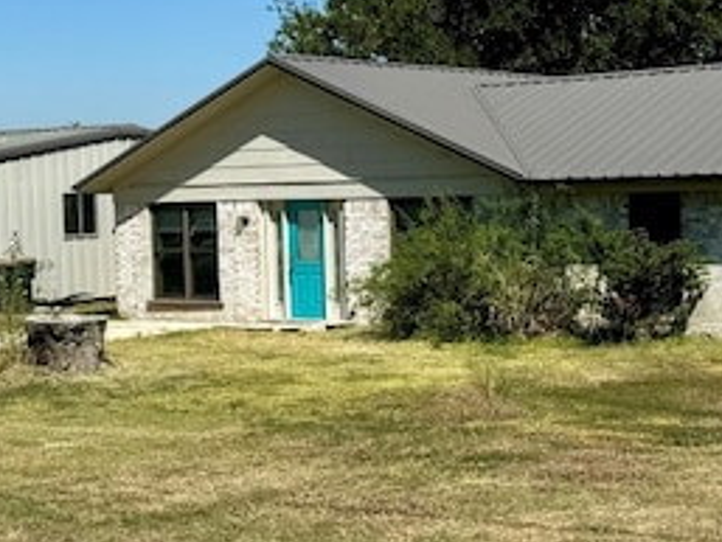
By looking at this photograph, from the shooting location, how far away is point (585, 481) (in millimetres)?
10734

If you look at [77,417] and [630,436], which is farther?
[77,417]

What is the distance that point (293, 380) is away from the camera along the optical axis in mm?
17848

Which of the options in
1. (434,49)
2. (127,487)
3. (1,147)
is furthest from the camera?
(434,49)

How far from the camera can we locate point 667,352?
19679mm

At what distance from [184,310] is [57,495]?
1608 centimetres

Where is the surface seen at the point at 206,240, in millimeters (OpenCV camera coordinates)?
(-2613, -532, 26867)

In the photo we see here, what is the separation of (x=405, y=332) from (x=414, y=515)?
1302cm

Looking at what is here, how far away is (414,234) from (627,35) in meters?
23.3

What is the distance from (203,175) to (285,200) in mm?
1684

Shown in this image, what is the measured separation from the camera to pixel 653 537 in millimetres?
8860

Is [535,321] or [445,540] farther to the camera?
[535,321]

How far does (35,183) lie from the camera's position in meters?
32.0

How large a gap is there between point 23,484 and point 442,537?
3.80 meters

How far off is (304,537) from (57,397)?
7957 mm

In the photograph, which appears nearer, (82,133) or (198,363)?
(198,363)

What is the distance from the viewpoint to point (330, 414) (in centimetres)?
1480

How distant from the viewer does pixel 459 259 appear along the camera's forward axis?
21.8m

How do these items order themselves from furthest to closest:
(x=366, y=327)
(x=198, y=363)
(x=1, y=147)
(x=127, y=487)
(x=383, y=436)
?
1. (x=1, y=147)
2. (x=366, y=327)
3. (x=198, y=363)
4. (x=383, y=436)
5. (x=127, y=487)

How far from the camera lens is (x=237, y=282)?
2628 centimetres

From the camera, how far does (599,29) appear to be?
4546 cm

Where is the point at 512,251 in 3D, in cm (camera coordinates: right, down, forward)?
(213, -28, 2168)

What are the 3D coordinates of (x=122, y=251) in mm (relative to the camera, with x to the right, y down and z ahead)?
(-4177, -352, 27897)
